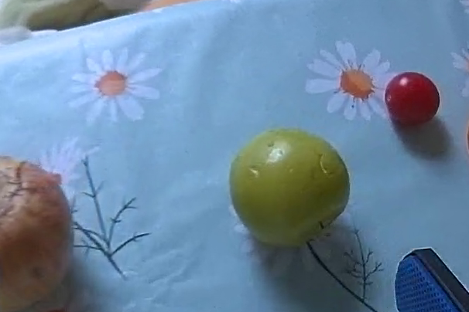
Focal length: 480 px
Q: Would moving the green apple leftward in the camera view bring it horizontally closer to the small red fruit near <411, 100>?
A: no
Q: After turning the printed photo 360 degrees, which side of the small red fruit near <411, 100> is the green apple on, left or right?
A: left
